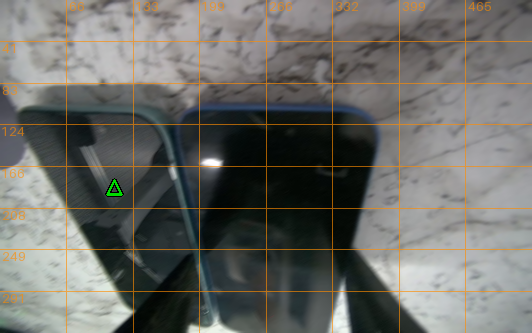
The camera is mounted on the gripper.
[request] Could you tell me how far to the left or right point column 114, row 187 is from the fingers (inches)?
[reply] 2.6 in to the left
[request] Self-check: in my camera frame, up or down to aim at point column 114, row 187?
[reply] up
